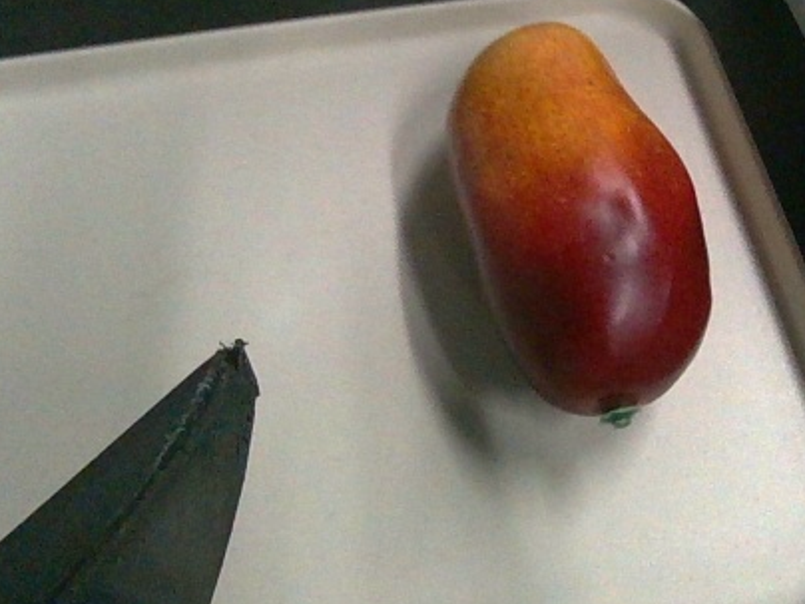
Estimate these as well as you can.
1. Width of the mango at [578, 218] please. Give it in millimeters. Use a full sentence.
To grasp the mango at [578, 218], the gripper must open about 57 millimeters.
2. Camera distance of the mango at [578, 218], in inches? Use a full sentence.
The distance between the lens and the mango at [578, 218] is 7.3 inches.
